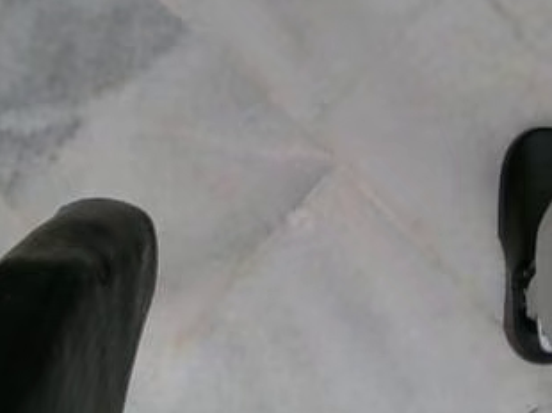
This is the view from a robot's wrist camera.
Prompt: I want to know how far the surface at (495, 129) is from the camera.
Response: 0.606 metres

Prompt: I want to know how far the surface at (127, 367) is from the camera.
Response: 0.088 metres

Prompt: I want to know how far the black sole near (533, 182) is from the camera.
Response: 0.552 metres

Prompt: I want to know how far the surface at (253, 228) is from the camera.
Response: 0.658 metres

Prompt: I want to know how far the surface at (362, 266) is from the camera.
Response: 0.643 metres

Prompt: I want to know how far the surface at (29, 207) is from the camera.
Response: 0.697 metres

